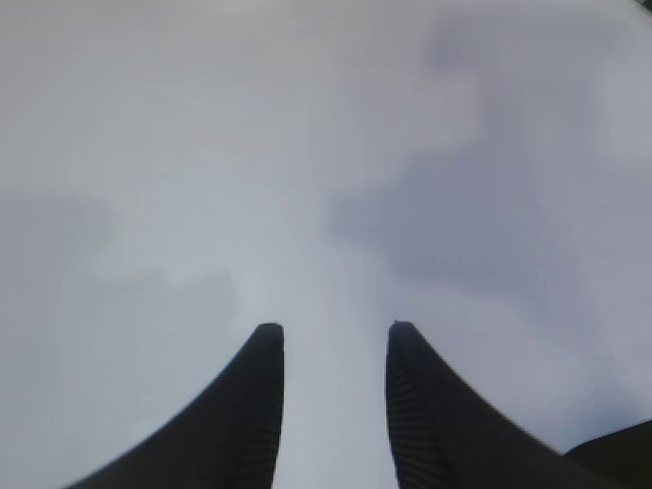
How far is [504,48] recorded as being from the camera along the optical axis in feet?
0.88

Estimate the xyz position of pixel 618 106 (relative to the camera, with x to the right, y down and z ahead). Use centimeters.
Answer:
(14.9, -6.2, 25.8)

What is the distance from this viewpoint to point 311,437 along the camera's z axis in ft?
0.79

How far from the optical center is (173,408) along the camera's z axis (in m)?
0.25

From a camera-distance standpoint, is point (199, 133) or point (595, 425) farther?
point (199, 133)

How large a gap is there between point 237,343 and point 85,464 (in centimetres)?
9.4

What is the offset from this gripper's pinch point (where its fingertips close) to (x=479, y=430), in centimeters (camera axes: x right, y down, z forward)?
(2.0, -0.2, -4.6)

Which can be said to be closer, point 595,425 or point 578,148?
point 595,425

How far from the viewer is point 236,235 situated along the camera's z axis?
0.26 metres

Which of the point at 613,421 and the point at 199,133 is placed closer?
the point at 613,421

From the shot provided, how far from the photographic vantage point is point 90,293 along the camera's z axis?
262 millimetres

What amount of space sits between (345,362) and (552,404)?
9.8 centimetres

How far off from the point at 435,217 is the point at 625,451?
0.14 metres

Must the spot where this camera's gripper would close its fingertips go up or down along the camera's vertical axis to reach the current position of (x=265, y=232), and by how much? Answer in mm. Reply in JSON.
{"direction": "up", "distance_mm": 29}

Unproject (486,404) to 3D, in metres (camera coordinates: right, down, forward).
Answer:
(0.027, 0.030, 0.084)

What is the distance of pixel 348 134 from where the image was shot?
26.6 cm

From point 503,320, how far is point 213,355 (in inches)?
5.67

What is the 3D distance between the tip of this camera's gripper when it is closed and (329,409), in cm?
13.5

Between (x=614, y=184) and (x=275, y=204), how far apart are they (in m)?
0.17

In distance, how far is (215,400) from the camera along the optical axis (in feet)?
0.27

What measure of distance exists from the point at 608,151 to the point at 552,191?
0.04 meters

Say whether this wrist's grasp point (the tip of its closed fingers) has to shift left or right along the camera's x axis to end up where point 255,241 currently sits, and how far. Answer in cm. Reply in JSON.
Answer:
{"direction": "left", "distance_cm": 3.9}

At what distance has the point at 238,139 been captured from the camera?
0.27 meters

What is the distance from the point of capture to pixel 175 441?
0.235 ft

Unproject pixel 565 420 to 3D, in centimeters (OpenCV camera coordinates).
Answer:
(11.1, 8.9, 23.5)
